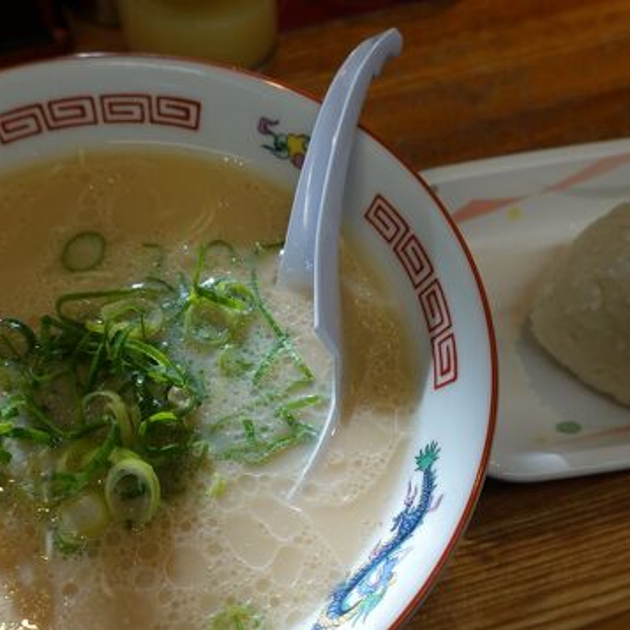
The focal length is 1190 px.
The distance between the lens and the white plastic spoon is 0.317 m.
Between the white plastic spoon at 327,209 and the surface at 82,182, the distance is 0.080 m.
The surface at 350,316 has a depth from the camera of 0.325 m.
